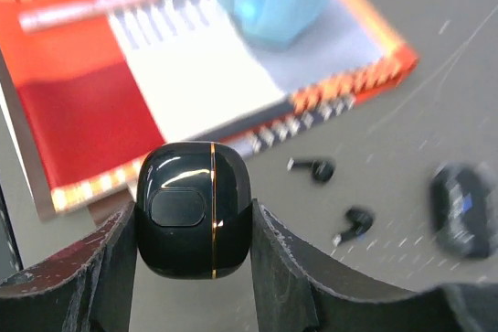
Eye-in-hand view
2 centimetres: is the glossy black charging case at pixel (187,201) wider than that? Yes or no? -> yes
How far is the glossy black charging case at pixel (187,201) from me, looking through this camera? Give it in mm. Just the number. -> 132
